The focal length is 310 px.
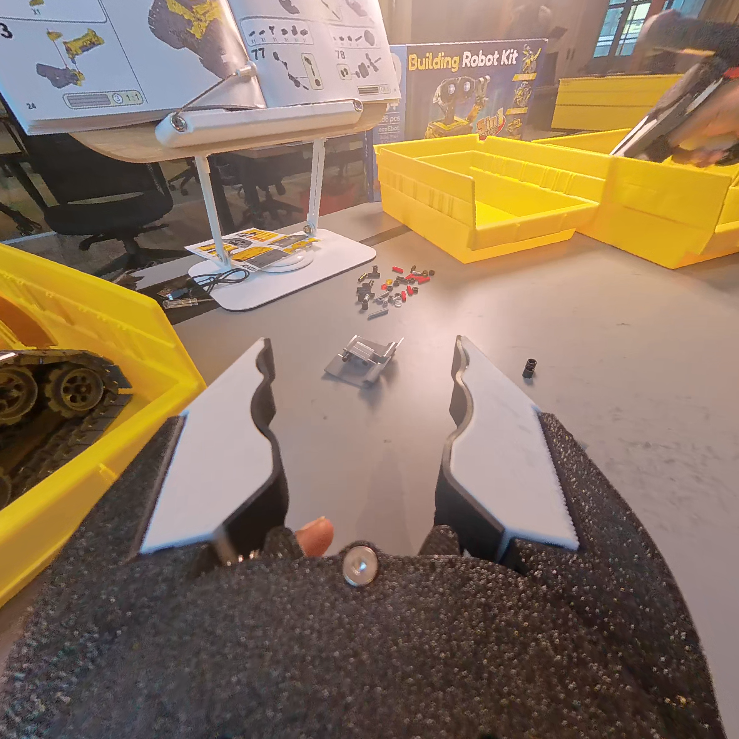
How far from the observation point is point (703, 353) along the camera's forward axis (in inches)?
10.60

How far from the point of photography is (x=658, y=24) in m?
0.349

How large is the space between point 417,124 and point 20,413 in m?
0.673

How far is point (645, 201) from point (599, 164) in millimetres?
78

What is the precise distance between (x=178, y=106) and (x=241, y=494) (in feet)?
1.068

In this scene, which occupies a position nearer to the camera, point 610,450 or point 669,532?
point 669,532

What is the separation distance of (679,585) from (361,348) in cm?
23.5

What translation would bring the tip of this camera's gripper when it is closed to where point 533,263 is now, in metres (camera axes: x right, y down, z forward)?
(0.216, -0.126, 0.257)

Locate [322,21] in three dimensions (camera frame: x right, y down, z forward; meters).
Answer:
(-0.047, -0.353, 0.314)

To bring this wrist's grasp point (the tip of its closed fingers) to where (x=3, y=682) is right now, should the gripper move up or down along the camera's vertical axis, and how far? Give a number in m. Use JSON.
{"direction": "down", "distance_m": 0.150}

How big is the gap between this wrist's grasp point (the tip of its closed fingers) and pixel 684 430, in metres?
0.234

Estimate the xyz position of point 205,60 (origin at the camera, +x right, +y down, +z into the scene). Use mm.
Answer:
(-135, -254, 255)

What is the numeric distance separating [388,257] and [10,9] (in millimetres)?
360

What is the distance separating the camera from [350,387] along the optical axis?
0.844ft

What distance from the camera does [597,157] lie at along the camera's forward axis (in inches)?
15.85

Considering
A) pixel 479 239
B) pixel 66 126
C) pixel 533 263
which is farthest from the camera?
pixel 533 263

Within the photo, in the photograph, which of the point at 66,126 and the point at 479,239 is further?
the point at 479,239

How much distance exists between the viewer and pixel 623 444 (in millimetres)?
209

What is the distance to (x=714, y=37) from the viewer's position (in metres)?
0.340

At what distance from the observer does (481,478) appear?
7.2 centimetres

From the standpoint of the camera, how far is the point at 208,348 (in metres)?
0.303

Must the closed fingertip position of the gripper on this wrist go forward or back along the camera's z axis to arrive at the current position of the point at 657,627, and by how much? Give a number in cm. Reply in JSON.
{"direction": "back", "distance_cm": 10.4}

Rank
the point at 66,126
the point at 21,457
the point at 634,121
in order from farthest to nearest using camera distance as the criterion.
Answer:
the point at 634,121 > the point at 66,126 > the point at 21,457

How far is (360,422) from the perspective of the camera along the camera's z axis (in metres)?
0.231

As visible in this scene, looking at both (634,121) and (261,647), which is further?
(634,121)

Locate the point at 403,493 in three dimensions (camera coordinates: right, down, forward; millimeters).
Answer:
(21, 76, 190)

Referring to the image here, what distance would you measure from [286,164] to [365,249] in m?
1.649
